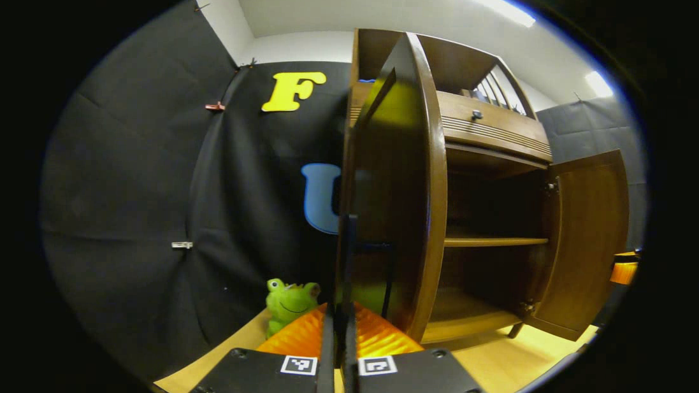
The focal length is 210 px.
**Question:** Distance of the surface at (355, 323) from the lens? Reply in plain English.
**Answer:** The surface at (355, 323) sits 9.4 cm from the camera.

**Question:** Estimate the distance between the camera and the surface at (216, 157). Reply in plain English.
**Answer:** Measured from the camera, the surface at (216, 157) is 76.0 cm away.

**Question:** Report the depth difference of the surface at (228, 92) with respect to the surface at (213, 80). Reply in plain English.
**Answer:** The additional distance from the camera to the surface at (228, 92), beyond the surface at (213, 80), is 12.7 cm.

**Question:** Estimate how far the surface at (275, 144) lies from the surface at (228, 92) in the physical scene. Reply in plain English.
**Answer:** As the crow flies, the surface at (228, 92) to the surface at (275, 144) is 50.7 cm.

